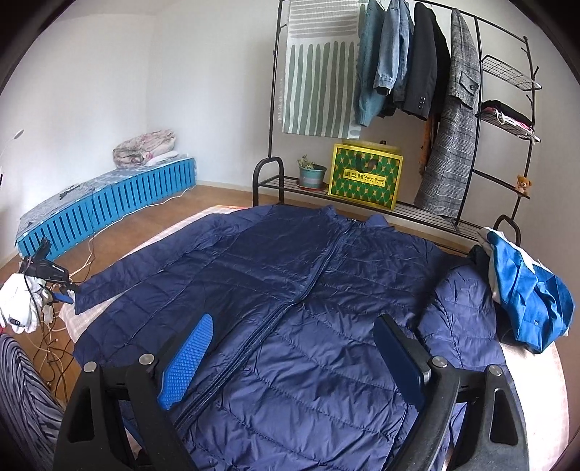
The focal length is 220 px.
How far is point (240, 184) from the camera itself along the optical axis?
1.900m

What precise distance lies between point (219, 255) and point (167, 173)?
1759 mm

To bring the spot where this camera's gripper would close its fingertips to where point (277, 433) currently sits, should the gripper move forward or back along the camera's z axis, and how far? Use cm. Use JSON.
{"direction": "forward", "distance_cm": 3.1}

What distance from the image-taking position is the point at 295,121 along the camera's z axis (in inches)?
40.48

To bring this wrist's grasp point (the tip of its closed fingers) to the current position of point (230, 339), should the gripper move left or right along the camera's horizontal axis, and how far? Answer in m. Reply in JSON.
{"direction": "left", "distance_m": 0.072}

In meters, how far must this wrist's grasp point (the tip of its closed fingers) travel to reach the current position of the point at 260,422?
0.135

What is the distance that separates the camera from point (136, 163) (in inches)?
66.45

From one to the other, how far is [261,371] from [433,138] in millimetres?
1011

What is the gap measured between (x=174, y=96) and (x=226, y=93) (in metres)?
0.766

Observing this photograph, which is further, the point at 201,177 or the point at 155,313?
the point at 201,177

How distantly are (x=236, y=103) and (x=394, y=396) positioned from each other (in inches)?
79.27

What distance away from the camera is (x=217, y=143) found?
1790 millimetres

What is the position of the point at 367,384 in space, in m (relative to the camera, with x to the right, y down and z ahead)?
(0.087, 0.152, 0.211)

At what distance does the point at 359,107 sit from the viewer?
27.17 inches

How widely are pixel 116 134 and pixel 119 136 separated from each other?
58 mm

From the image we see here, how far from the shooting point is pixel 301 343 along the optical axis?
24.8cm

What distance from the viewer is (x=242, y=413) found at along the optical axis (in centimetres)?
16.9

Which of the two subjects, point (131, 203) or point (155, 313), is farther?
point (131, 203)

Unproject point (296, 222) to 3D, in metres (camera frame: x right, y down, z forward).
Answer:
(0.012, -0.078, 0.593)

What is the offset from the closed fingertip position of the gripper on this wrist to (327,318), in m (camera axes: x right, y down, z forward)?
(0.046, 0.053, 0.156)

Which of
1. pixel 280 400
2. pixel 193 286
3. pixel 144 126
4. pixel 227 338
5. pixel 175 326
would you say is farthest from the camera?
pixel 144 126

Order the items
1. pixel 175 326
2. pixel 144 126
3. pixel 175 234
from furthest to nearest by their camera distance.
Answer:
1. pixel 144 126
2. pixel 175 234
3. pixel 175 326

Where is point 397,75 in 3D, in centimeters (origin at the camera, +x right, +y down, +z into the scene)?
(39.3, -65.1, 56.3)

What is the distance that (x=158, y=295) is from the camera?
0.343 m

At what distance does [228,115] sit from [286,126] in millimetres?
902

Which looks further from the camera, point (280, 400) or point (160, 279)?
point (160, 279)

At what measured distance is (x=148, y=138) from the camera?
160.3 cm
